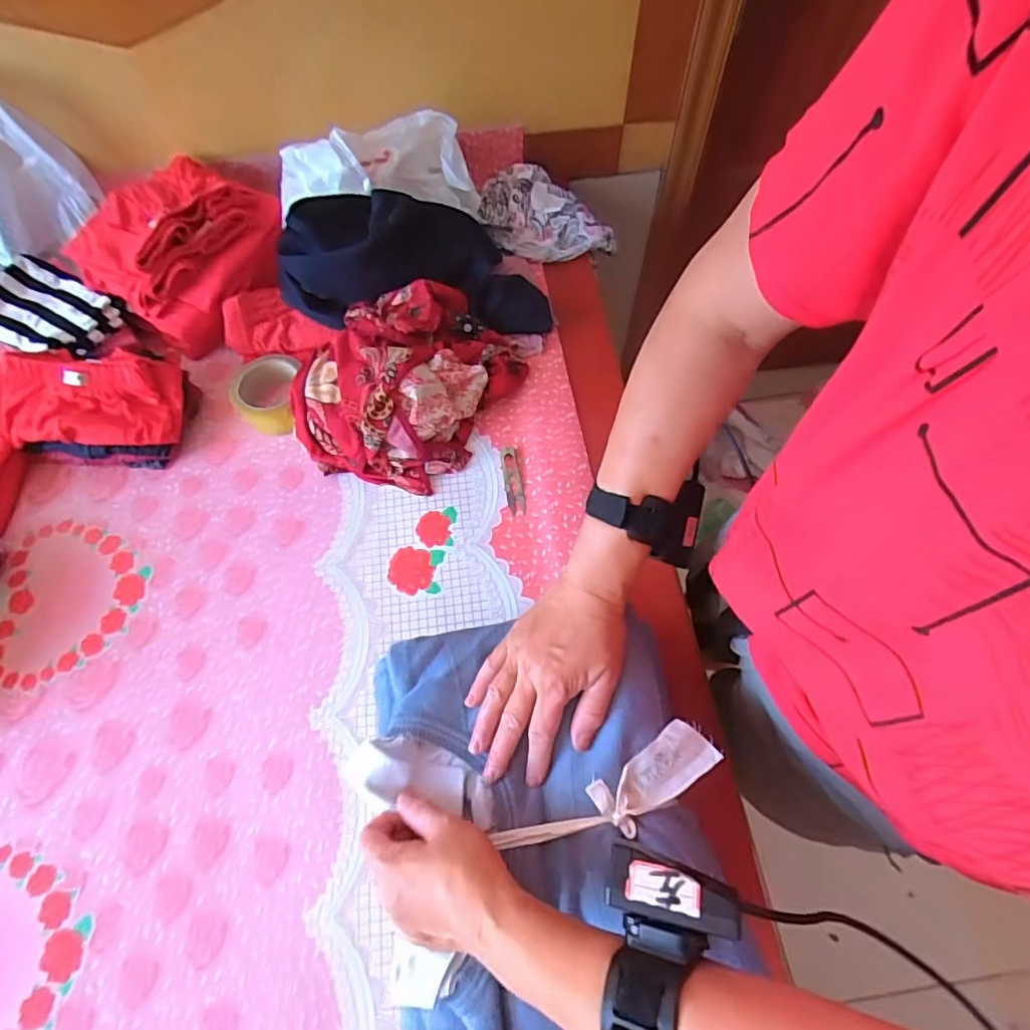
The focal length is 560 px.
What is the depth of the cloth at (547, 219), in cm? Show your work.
Opposite edges: (512, 165), (608, 254)
True size ≈ 20.2 cm
Size in the image = √((608 - 512)² + (254 - 165)²) = 131 px
Depth = focal length × true size / size in the image = 560 × 20.2 / 131 = 86.4 cm
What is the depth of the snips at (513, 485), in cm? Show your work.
Opposite edges: (507, 446), (519, 515)
True size ≈ 8.7 cm
Size in the image = √((519 - 507)² + (515 - 446)²) = 70 px
Depth = focal length × true size / size in the image = 560 × 8.7 / 70 = 69.6 cm
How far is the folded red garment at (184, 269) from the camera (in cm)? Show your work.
Opposite edges: (272, 193), (157, 331)
True size ≈ 24.4 cm
Size in the image = √((272 - 157)² + (331 - 193)²) = 180 px
Depth = focal length × true size / size in the image = 560 × 24.4 / 180 = 75.9 cm
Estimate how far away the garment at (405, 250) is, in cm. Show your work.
Opposite edges: (280, 287), (547, 297)
True size ≈ 35.7 cm
Size in the image = √((547 - 280)² + (297 - 287)²) = 267 px
Depth = focal length × true size / size in the image = 560 × 35.7 / 267 = 74.9 cm
